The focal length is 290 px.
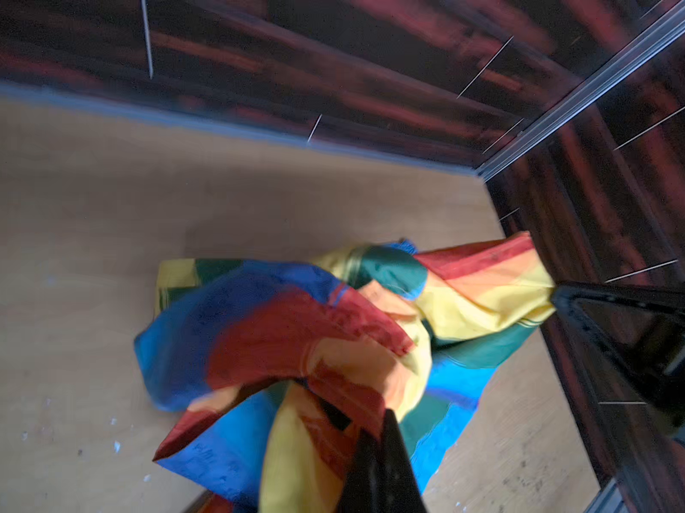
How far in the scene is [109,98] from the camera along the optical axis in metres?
0.38

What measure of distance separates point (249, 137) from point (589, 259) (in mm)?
694

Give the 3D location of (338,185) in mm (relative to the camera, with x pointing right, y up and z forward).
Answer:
(-5, 119, 520)

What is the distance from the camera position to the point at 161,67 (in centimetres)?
35.8

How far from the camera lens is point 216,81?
1.269 feet

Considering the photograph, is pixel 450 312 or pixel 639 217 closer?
pixel 450 312

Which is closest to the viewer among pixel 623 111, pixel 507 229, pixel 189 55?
pixel 189 55

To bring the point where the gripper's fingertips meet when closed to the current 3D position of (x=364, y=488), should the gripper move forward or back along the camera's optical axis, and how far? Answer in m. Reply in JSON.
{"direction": "back", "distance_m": 0.033}

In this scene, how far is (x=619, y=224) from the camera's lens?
1.669 ft

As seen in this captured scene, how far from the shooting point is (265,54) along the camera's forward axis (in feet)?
1.19

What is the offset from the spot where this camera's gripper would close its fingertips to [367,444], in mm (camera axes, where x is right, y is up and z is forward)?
(-3, 4, -18)

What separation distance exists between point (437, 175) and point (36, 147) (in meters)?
0.65

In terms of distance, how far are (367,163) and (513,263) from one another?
0.43m

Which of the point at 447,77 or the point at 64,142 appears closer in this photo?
the point at 64,142

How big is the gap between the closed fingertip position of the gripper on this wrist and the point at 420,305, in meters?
0.10

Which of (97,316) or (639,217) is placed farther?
(639,217)

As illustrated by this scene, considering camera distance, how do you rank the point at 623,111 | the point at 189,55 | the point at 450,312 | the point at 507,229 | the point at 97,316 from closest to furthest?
the point at 450,312
the point at 97,316
the point at 189,55
the point at 623,111
the point at 507,229

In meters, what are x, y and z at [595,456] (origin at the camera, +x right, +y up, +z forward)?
(0.548, -0.406, 0.564)

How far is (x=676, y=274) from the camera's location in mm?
444

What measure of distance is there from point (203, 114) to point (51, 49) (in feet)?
0.48

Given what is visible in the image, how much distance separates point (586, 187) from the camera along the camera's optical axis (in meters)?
0.55

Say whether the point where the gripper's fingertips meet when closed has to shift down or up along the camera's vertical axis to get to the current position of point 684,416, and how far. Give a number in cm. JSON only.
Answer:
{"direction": "down", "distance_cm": 3.2}

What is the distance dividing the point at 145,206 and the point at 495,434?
24.34 inches

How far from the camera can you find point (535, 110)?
58.3 centimetres

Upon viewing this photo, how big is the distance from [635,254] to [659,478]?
15.78 inches

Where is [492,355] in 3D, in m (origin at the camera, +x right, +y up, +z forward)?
(0.108, -0.066, 0.195)

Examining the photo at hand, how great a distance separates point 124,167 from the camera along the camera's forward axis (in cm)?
38.0
